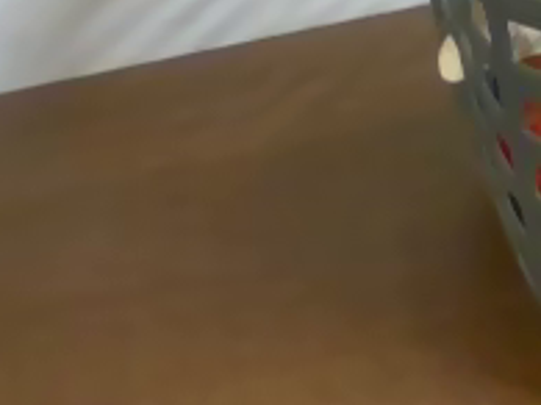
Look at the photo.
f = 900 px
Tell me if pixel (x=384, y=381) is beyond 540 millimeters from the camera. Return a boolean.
False
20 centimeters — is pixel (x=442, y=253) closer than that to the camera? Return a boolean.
False
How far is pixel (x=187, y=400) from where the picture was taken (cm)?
Pixel (x=187, y=400) sits about 35.4 centimeters away.
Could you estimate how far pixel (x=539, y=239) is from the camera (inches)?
Depth: 11.5 inches.
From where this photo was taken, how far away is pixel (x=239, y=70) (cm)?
Roughly 59.2 centimeters from the viewpoint.
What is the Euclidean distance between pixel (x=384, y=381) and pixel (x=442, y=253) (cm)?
~7.7 centimeters
